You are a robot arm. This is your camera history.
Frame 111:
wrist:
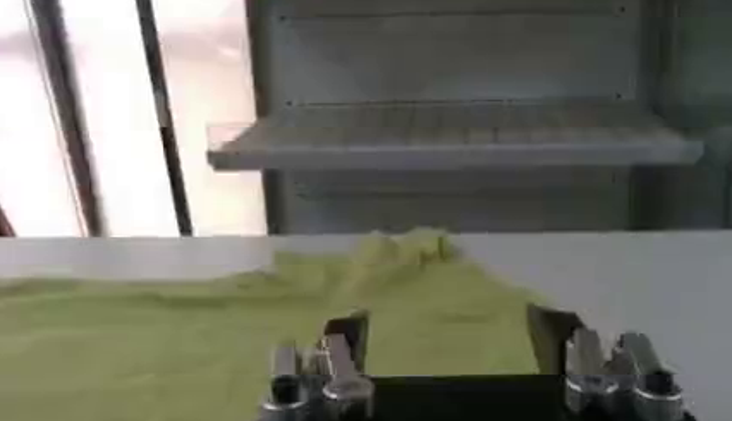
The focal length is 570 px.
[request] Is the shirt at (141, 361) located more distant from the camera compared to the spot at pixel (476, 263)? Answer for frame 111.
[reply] No.
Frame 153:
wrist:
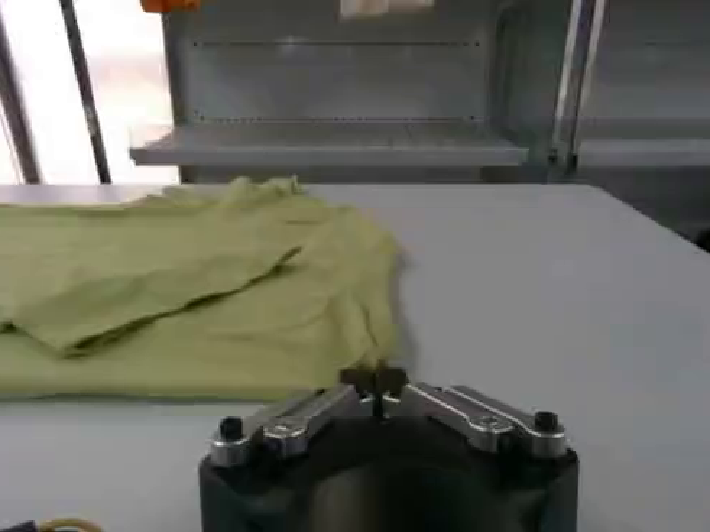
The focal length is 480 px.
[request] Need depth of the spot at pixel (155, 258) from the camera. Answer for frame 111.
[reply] About 0.507 m.
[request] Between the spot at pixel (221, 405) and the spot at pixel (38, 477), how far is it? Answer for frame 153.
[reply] Best guess: 0.073 m.
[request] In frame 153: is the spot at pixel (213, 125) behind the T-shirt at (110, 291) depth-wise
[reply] Yes.
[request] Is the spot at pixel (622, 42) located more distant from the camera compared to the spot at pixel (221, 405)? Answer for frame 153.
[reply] Yes.
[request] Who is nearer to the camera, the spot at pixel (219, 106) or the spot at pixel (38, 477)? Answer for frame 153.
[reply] The spot at pixel (38, 477) is nearer the lens.
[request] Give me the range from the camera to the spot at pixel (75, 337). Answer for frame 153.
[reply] Somewhere near 0.263 m.
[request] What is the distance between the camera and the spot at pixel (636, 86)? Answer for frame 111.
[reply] Its depth is about 1.266 m.
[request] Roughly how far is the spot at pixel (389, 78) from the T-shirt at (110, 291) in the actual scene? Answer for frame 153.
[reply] Estimated: 1.225 m.
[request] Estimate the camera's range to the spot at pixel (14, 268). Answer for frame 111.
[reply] It's 0.509 m away.
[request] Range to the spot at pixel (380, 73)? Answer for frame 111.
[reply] Estimated at 1.367 m.
